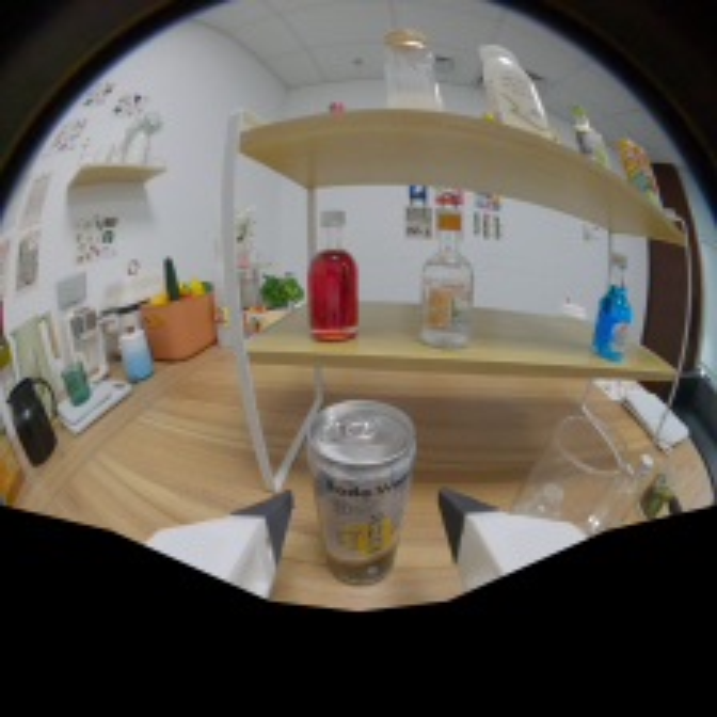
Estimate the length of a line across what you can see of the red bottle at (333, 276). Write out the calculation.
Actual size ≈ 3.5 cm
Edge pixels: (308, 276), (356, 276)
Size in pixels = 356 - 308 = 48 px
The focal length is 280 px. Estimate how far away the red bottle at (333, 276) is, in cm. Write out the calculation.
Depth = focal length * actual size / size in pixels = 280 * 3.5 / 48 = 20.4 cm
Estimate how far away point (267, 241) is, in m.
1.73
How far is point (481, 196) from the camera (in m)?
1.59
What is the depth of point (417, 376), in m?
0.53
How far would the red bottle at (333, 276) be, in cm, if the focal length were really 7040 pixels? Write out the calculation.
Depth = focal length * actual size / size in pixels = 7040 * 3.5 / 48 = 513.3 cm
